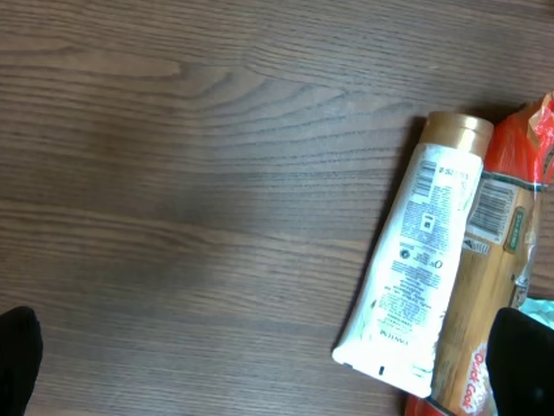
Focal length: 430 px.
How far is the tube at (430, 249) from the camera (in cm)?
33.0
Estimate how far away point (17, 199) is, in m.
0.32
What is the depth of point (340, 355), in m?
0.35
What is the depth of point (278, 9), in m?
0.33
